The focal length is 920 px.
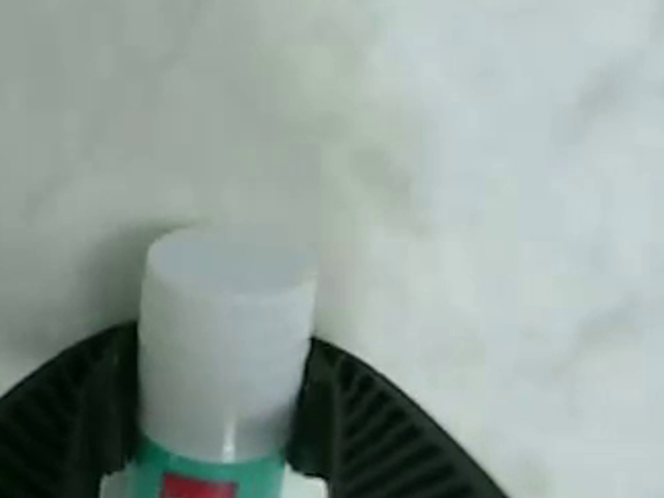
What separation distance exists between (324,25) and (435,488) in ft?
0.194

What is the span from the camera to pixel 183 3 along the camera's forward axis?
4.55 inches

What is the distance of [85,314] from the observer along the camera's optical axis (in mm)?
134

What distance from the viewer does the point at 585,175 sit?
13.1 cm

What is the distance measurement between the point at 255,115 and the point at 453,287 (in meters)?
0.039

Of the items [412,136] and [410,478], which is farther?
[412,136]

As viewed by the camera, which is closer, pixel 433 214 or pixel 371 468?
pixel 371 468

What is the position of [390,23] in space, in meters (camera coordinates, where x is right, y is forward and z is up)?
(0.008, 0.120, 0.029)

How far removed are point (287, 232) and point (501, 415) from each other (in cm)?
4.5

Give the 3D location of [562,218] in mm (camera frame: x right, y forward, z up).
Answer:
(32, 134, 4)

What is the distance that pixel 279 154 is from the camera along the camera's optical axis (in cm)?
12.8

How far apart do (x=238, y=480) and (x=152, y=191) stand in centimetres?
4.1

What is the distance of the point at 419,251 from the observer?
135 millimetres

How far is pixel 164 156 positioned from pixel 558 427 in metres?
0.075

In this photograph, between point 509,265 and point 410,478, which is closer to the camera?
point 410,478

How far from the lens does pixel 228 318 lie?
0.357 ft

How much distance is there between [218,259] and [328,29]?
33 mm

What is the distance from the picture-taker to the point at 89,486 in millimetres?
105

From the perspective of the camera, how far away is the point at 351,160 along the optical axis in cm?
12.9

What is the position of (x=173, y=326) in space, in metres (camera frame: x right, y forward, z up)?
(-0.019, 0.111, -0.009)

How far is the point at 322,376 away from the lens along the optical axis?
118 millimetres
